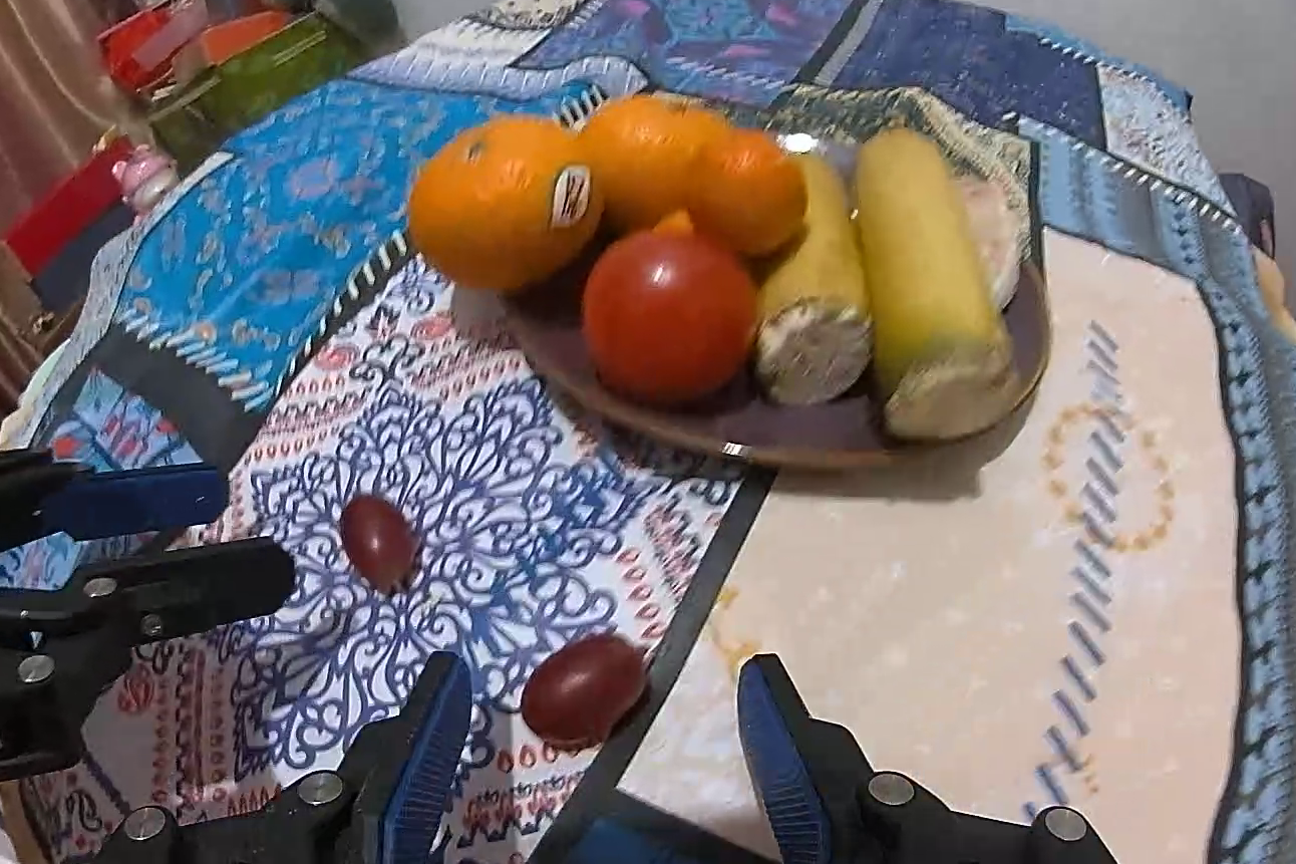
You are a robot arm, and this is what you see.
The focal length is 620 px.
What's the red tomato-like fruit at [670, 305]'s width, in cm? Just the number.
4.4
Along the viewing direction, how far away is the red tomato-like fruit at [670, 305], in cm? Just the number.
14.3
